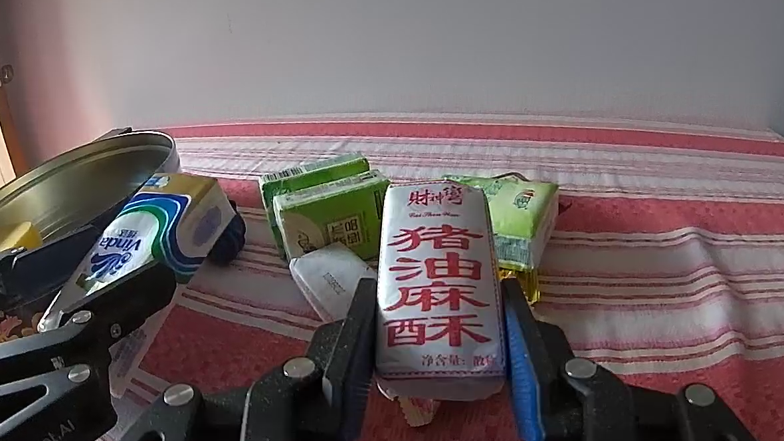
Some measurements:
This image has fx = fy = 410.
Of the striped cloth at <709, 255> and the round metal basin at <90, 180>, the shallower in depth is the striped cloth.
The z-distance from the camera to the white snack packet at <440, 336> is 10.3 cm.
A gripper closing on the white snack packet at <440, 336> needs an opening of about 3.5 cm.
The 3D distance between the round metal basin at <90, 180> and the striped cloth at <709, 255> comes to 55.8 cm.
